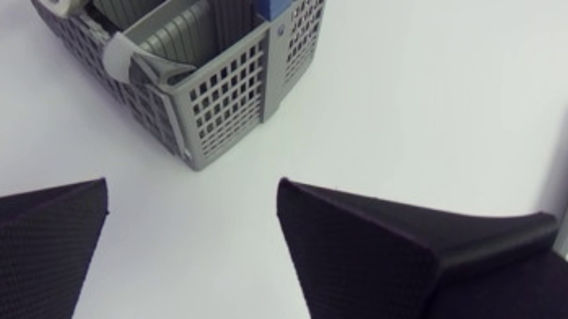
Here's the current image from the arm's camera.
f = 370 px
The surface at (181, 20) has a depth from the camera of 21.2 cm.
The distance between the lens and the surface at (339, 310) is 8.2 cm.
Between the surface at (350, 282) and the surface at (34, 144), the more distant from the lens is the surface at (34, 144).
